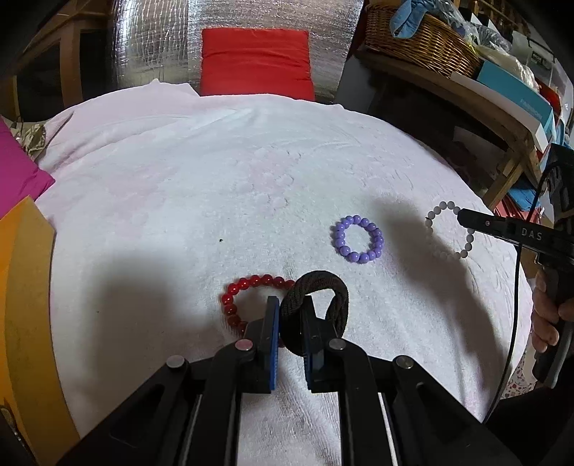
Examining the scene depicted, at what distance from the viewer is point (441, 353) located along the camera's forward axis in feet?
0.479

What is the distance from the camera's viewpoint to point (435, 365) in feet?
0.455

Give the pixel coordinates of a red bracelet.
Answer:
[246, 284]

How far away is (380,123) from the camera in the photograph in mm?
558

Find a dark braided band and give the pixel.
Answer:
(316,298)

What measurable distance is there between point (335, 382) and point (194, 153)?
316mm

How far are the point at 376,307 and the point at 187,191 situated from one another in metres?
0.225

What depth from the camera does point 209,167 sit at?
10.08 inches

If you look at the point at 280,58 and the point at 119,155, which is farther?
the point at 280,58

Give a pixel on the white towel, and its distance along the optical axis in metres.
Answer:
(179, 201), 0.214 metres

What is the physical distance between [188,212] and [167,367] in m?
0.173

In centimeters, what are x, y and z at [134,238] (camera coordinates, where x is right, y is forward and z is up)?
(-14.7, 17.6, 0.7)

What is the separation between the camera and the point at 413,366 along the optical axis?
2.40 inches

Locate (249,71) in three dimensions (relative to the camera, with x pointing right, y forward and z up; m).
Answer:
(-0.121, 0.545, 0.572)

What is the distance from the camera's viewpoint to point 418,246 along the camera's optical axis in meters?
0.225

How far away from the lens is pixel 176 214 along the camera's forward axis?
0.663 feet

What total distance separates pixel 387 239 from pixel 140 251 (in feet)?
0.817

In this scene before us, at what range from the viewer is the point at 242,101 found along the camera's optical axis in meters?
0.457

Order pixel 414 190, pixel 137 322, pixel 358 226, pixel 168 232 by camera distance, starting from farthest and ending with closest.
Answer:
pixel 414 190
pixel 358 226
pixel 168 232
pixel 137 322

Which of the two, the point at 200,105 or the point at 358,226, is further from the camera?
the point at 200,105
